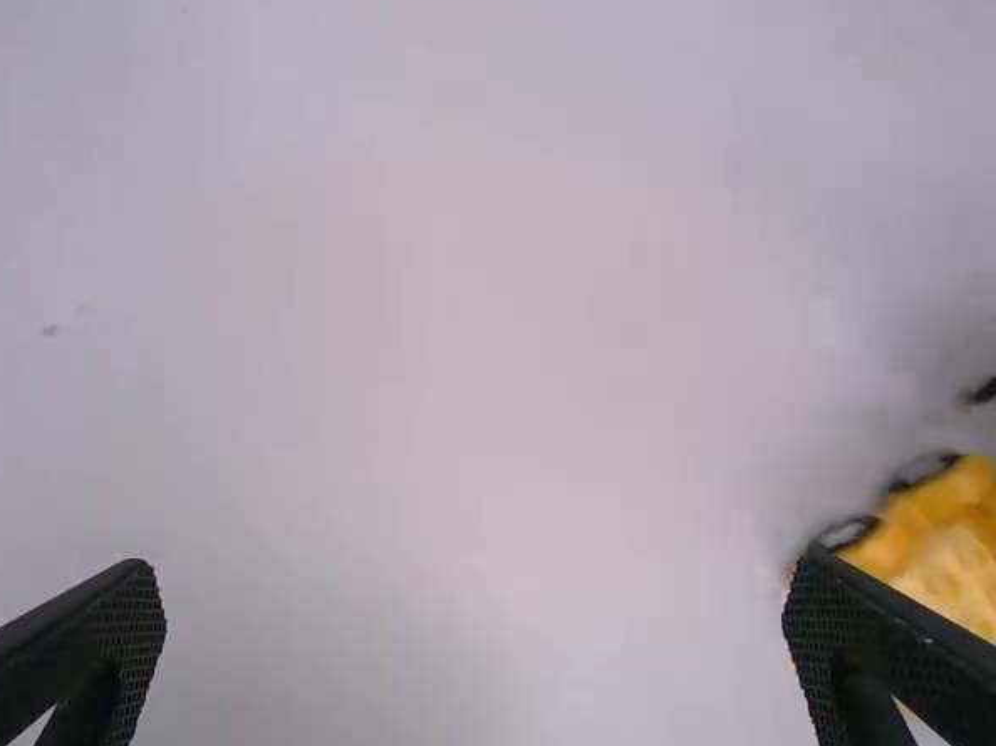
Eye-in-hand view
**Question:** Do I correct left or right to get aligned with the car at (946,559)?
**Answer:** Right.

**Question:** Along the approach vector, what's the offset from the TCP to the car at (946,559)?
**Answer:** 90 mm.

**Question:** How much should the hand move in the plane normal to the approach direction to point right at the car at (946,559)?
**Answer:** 153 mm to the right, 80 mm down.

